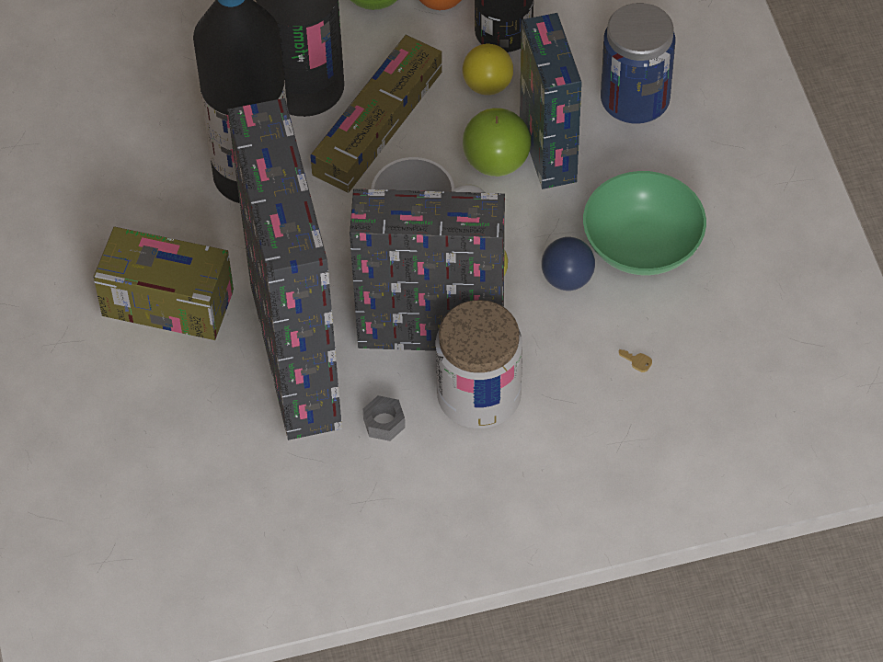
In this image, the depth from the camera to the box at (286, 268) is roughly 2.5 meters.
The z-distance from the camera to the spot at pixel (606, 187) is 2.8 meters.
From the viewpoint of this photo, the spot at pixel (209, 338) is 2.8 meters away.
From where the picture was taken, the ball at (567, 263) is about 2.8 meters away.
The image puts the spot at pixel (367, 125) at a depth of 2.9 meters.
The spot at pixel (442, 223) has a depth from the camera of 2.6 meters.
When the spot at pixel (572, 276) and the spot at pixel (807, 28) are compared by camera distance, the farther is the spot at pixel (807, 28).
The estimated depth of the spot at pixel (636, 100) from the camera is 2.9 meters.
